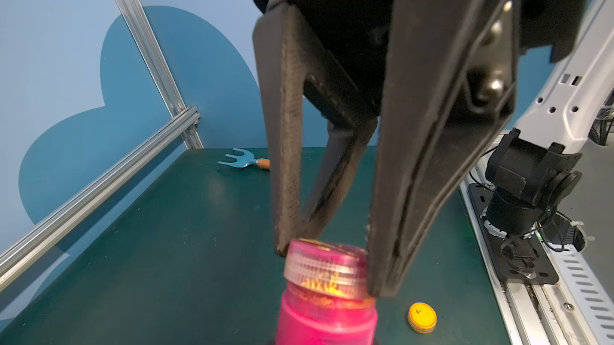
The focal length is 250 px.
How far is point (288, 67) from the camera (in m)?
0.08
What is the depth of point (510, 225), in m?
0.36
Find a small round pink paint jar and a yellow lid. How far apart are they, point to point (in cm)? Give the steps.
Small round pink paint jar: pixel (328, 314), depth ~ 7.3 cm
Yellow lid: pixel (421, 314), depth ~ 31.7 cm
Offset across the image ~ 16.3 cm
Depth offset = 31.7 - 7.3 = 24.4 cm
Distance = sqrt(offset across the image**2 + depth offset**2) = sqrt(16.3**2 + 24.4**2) = 29.3 cm
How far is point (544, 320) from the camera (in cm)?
31.1
